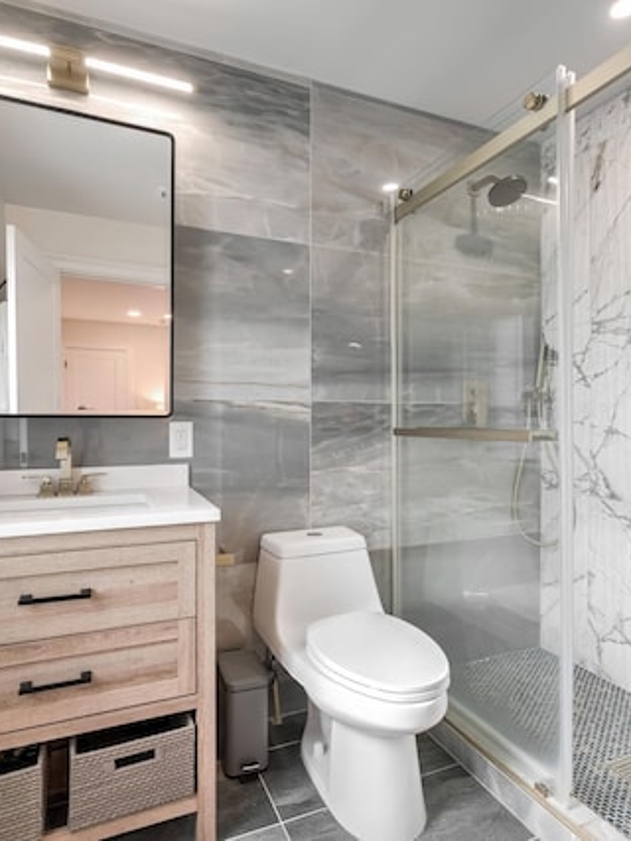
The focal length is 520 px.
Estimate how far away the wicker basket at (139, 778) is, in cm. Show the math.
Opposite edges: (68, 785), (195, 755)
Actual size ≈ 33.0 cm
Size in pixels = sqrt((195 - 68)^2 + (785 - 755)^2) = 130 px
Depth = focal length * actual size / size in pixels = 520 * 33.0 / 130 = 132.0 cm
